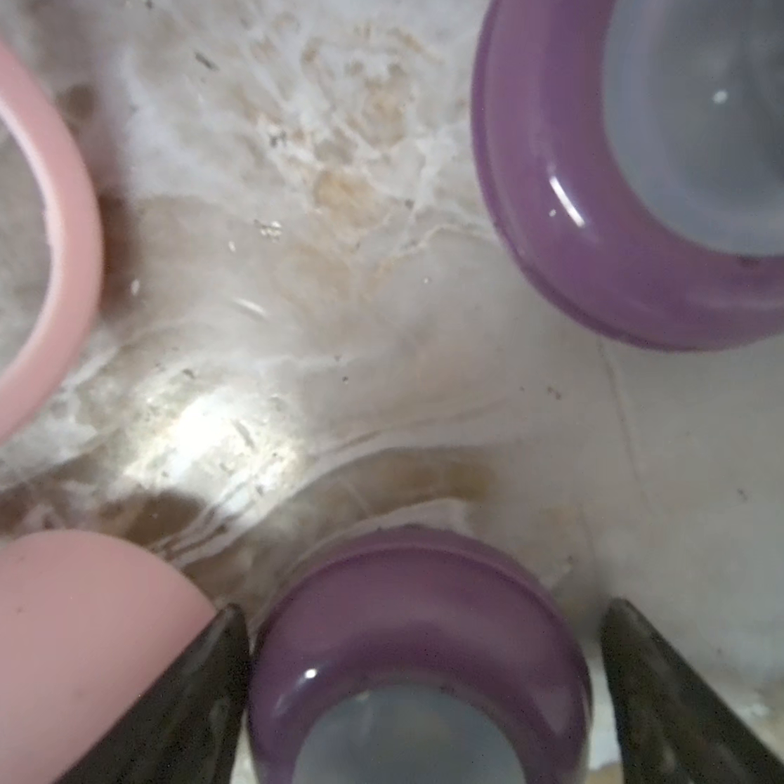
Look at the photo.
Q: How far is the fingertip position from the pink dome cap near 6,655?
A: 7.1 centimetres
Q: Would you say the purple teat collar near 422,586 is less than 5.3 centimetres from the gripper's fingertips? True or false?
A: True
